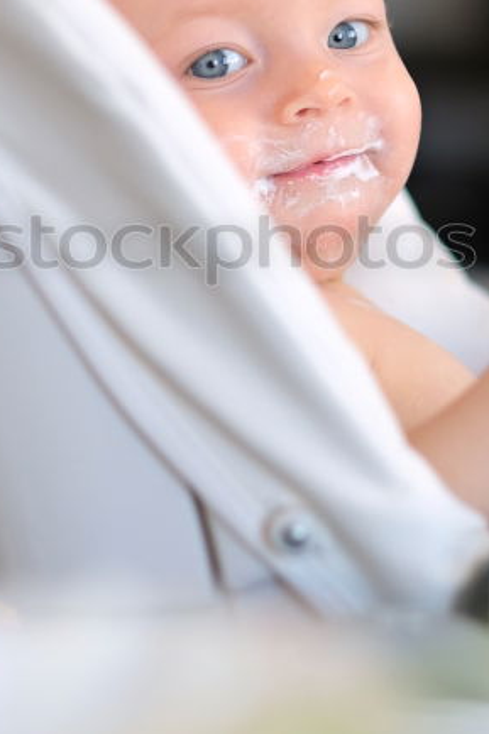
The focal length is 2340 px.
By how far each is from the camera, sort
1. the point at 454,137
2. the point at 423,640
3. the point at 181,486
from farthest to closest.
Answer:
the point at 454,137
the point at 181,486
the point at 423,640

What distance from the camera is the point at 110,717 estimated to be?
0.66 metres

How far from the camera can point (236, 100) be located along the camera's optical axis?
102 cm

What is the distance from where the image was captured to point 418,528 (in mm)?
889

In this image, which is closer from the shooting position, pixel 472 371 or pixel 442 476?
pixel 442 476

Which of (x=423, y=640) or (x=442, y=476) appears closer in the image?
(x=423, y=640)

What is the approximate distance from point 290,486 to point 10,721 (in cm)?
28

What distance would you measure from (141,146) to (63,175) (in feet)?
0.19

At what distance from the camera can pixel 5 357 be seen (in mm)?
954

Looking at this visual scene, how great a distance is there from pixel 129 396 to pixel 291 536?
86mm

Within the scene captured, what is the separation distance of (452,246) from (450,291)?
18 cm

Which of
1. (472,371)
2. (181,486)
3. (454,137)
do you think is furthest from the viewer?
(454,137)

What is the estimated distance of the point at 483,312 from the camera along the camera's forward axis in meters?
1.27

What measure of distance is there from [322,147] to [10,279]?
0.17 meters

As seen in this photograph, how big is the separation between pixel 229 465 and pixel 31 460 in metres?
0.09

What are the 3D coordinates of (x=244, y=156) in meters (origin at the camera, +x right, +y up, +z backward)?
(0.00, 0.09, -1.03)

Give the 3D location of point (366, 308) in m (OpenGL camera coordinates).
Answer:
(0.06, 0.03, -1.15)

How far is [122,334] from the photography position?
0.92 m

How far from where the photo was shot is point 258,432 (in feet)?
2.95

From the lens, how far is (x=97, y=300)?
918 mm

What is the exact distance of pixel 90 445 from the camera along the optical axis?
95 centimetres

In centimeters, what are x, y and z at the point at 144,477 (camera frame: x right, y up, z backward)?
(-4, -4, -95)
